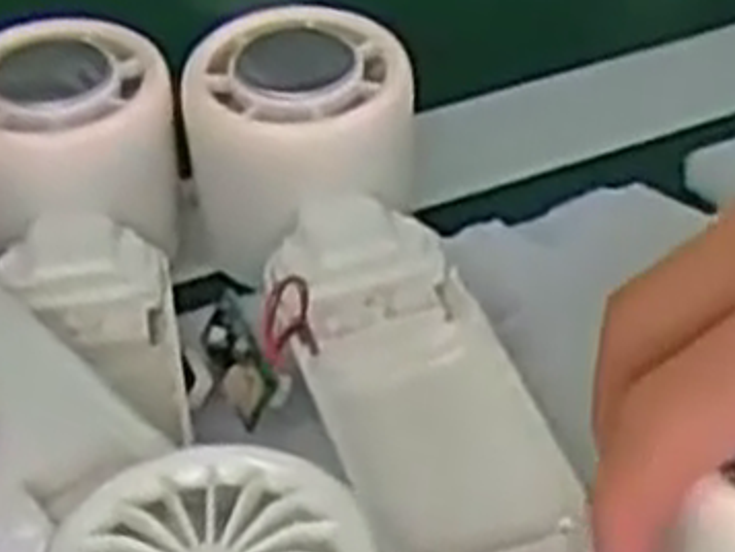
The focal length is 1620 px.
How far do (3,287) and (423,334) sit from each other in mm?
95

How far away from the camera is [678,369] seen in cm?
27.2

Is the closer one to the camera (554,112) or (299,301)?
(299,301)

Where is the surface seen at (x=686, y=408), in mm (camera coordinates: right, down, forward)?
(53, 22, 270)

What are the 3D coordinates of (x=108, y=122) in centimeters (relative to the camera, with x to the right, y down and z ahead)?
(-6.2, -3.6, 38.3)

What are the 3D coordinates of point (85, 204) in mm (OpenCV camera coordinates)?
(-67, -17, 383)

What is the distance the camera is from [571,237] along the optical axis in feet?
1.348

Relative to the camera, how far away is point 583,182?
0.436m

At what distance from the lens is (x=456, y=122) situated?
1.542 feet

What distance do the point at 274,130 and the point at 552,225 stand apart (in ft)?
0.264

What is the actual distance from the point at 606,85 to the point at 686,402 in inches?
8.93

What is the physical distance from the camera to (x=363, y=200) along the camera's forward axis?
38.6 centimetres

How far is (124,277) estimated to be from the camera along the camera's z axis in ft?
1.231

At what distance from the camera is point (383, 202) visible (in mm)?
391

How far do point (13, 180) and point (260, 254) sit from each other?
0.207 feet

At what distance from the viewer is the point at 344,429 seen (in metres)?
0.356

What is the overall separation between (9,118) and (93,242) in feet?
0.119

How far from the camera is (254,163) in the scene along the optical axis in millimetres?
386

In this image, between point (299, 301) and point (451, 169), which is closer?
point (299, 301)

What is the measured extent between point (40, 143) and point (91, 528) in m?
0.133
